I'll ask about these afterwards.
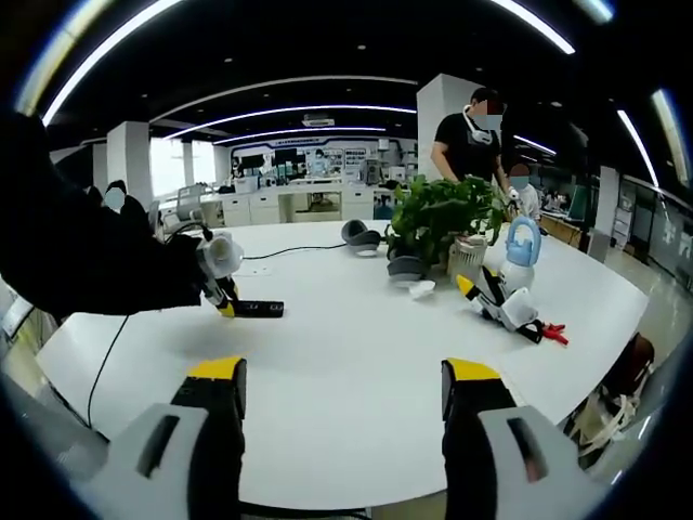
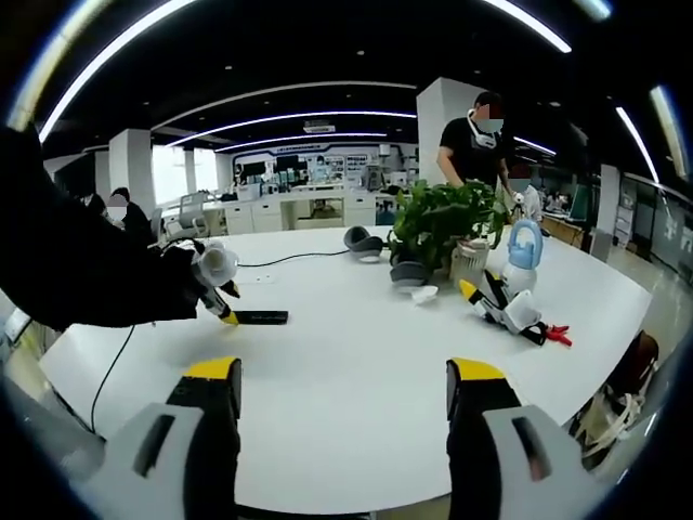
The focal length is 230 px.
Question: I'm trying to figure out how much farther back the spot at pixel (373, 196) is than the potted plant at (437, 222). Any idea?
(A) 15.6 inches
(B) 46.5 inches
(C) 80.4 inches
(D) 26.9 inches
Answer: C

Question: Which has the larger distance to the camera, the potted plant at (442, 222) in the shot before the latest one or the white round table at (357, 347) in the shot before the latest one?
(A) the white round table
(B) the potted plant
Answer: B

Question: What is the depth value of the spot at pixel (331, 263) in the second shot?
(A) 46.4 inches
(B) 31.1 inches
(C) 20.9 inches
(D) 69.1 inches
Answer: B

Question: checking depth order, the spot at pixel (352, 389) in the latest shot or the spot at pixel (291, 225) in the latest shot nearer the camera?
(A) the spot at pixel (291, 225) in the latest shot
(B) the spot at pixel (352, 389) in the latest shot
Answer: B

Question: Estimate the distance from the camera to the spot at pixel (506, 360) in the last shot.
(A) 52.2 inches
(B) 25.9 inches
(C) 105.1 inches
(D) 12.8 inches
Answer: D

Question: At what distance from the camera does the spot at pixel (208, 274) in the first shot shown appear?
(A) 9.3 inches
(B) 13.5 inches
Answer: B

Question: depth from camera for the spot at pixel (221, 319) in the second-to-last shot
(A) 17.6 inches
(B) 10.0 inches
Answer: A

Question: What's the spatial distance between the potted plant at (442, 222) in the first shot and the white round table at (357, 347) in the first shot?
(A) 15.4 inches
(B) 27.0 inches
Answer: A

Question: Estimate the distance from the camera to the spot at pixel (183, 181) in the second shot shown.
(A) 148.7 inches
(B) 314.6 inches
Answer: A

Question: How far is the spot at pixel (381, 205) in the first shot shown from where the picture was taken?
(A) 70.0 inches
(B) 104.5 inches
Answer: B

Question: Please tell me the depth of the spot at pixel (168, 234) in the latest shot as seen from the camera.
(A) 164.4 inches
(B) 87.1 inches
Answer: B

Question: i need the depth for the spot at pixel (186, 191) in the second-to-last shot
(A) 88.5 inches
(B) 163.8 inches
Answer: A

